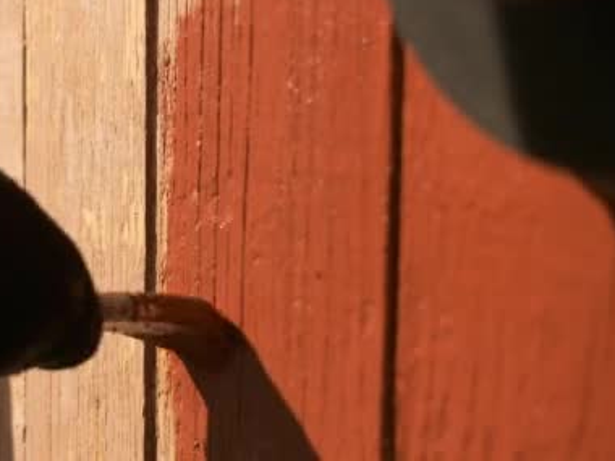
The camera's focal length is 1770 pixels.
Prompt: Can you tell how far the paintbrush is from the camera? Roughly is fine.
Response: 902 millimeters

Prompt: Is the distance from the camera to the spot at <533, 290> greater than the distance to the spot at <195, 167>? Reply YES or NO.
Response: NO

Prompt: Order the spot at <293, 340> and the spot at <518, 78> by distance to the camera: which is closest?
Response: the spot at <518, 78>

